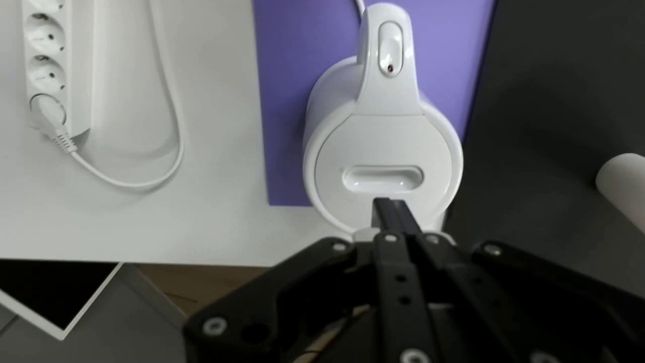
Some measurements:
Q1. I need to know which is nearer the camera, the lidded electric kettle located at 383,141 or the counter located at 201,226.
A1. the lidded electric kettle

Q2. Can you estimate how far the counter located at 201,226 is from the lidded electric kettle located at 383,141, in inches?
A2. around 13.6 inches

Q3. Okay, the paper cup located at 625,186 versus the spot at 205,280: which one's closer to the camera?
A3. the paper cup located at 625,186

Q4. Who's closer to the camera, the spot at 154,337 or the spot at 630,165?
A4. the spot at 630,165

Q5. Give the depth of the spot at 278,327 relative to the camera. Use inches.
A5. around 3.5 inches

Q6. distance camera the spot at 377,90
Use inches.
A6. around 9.8 inches

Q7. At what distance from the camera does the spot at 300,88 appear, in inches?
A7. around 16.9 inches

